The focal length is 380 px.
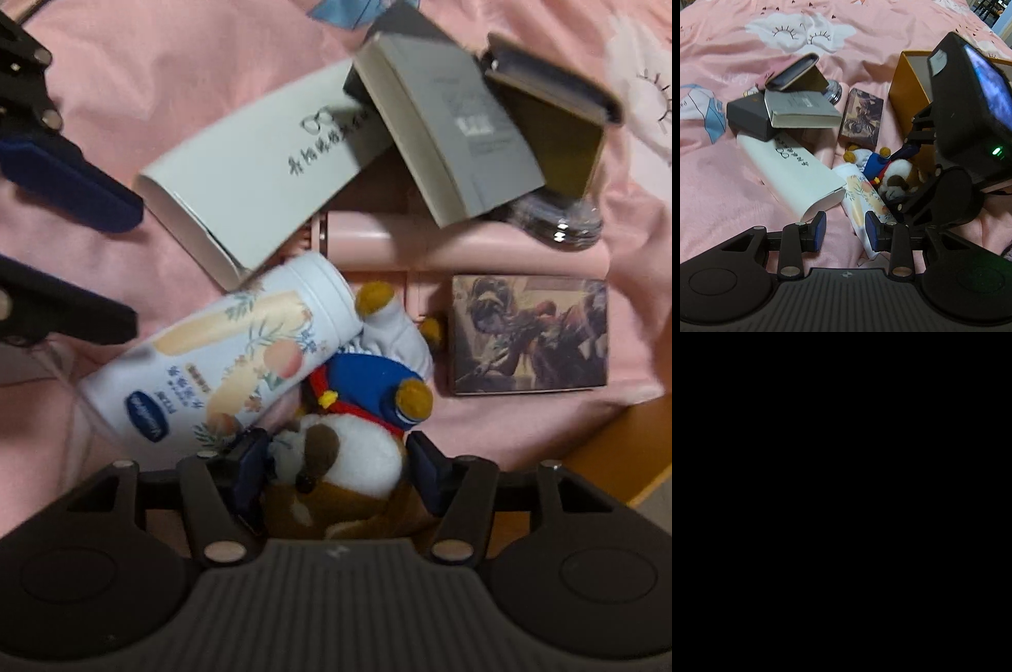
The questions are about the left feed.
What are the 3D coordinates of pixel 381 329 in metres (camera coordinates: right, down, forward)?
(0.018, -0.003, 0.154)

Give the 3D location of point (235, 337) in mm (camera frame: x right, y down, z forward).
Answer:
(-35, 0, 134)

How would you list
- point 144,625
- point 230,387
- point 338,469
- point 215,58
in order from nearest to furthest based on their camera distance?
1. point 144,625
2. point 338,469
3. point 230,387
4. point 215,58

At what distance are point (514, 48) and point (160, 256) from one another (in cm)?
18.2

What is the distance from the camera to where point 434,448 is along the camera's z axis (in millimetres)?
113

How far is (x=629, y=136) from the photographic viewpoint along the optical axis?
204 millimetres

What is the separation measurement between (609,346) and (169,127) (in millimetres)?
251

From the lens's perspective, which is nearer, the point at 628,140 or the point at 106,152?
the point at 106,152

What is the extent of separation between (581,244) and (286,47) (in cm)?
20.0

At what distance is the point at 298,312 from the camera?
0.465 ft

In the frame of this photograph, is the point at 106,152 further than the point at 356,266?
No

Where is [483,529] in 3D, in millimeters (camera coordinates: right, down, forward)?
(27, 35, 61)

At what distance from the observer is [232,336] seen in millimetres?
134

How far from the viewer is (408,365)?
156 mm

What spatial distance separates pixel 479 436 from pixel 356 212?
4.68 inches

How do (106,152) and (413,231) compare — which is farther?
(413,231)

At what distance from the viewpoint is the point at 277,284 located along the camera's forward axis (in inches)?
5.69

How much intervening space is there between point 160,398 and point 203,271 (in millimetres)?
56

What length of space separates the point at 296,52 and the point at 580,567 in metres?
0.261

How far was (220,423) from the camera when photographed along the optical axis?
0.131 metres

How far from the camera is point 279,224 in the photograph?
147mm

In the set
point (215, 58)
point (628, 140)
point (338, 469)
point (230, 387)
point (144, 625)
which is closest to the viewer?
point (144, 625)

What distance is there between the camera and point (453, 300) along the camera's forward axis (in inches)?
6.88
